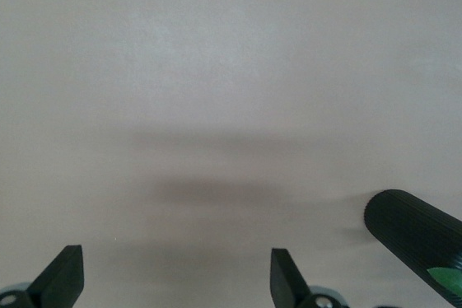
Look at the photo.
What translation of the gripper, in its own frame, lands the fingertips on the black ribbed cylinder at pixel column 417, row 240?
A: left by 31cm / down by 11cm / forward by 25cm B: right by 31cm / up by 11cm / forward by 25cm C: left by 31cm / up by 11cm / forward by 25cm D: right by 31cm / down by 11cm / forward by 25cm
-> D
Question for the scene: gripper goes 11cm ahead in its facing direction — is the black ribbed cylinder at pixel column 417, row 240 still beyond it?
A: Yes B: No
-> A
